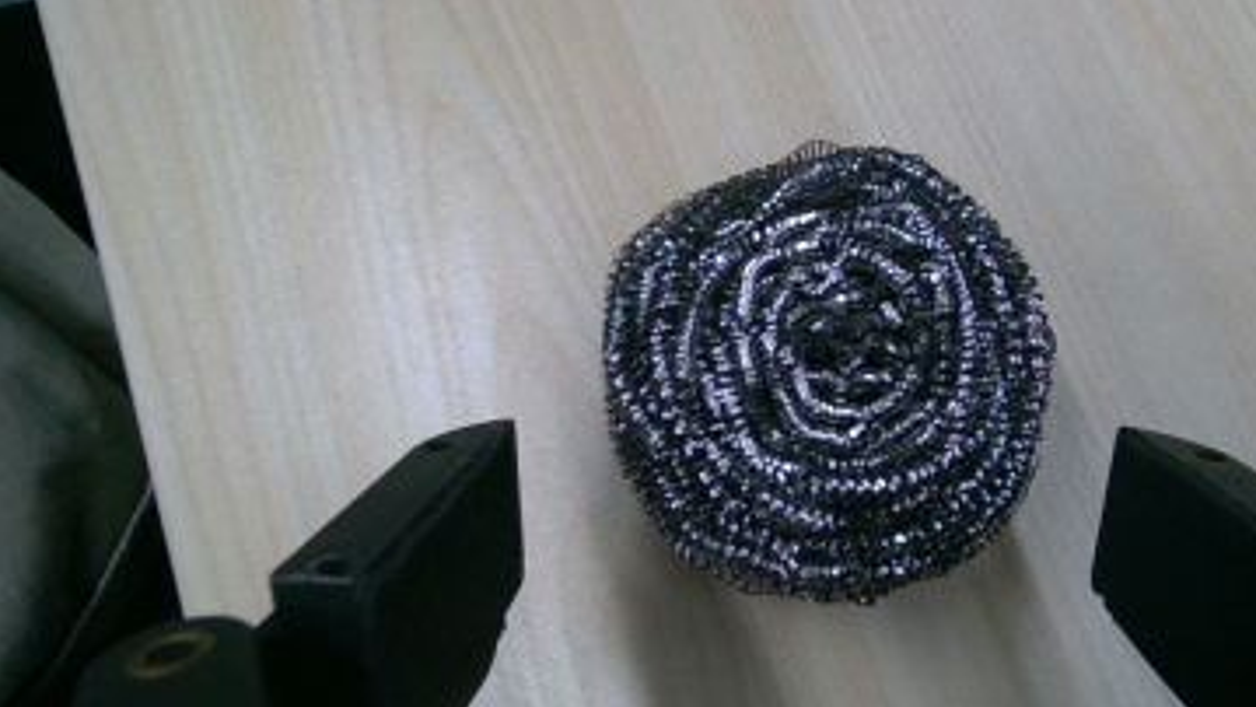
Input: open gripper how much for the round steel wool scourer?
Output: About 5.5 centimeters.
Input: what is distance of the round steel wool scourer to the camera
Output: About 8.9 centimeters.
